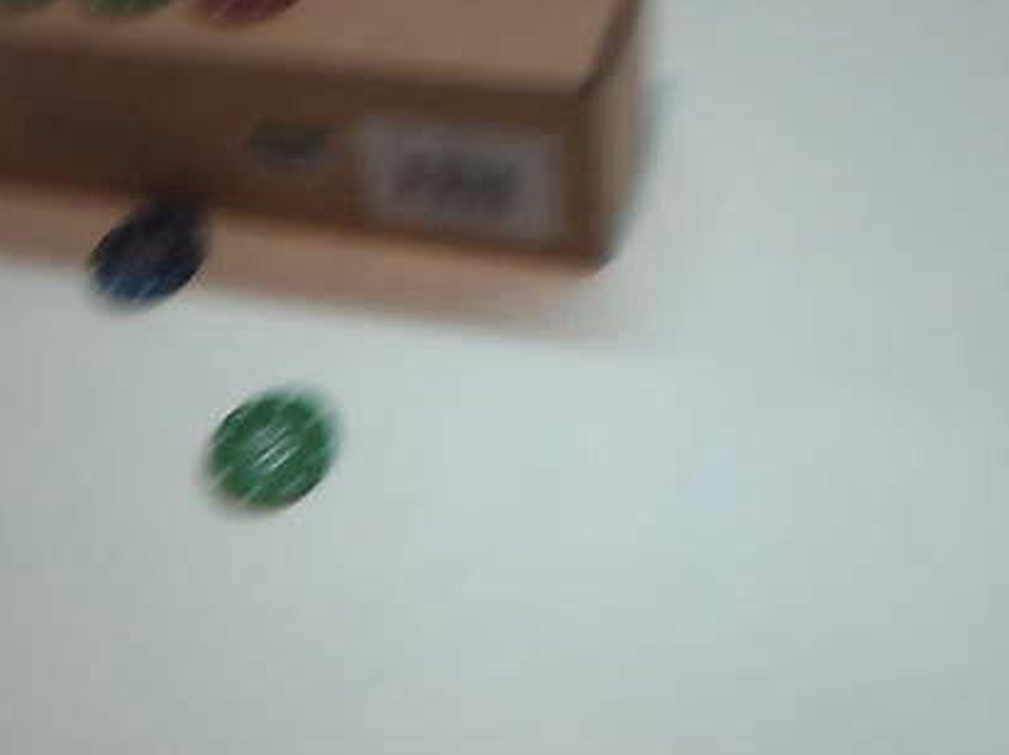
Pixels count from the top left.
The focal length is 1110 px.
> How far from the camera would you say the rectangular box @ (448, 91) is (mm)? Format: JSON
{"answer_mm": 301}
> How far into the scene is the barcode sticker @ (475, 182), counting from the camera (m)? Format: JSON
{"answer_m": 0.326}
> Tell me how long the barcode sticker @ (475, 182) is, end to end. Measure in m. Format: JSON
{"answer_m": 0.060}
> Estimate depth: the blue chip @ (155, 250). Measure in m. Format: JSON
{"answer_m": 0.373}
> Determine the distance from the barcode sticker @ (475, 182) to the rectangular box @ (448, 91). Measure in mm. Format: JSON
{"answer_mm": 32}
